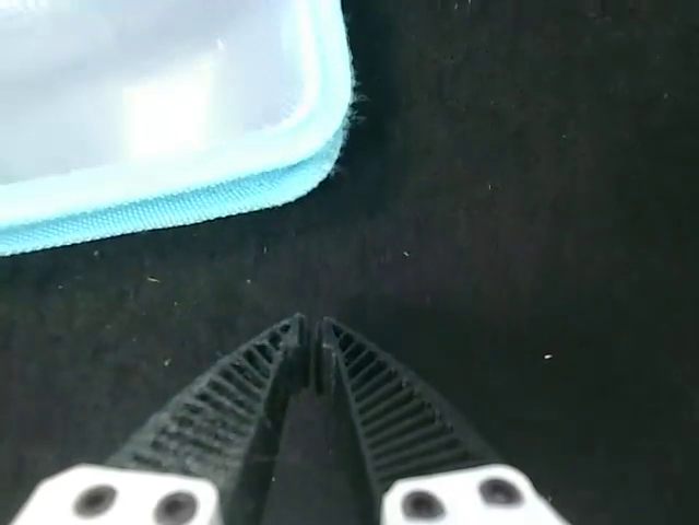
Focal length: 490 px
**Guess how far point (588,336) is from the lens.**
14.0 cm

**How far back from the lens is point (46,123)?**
15.5 cm

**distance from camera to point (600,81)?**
14.6 cm

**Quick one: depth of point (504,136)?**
14.7 cm

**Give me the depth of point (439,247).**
14.6 cm

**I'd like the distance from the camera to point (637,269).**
14.0 cm

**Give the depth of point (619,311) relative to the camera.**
14.0 cm

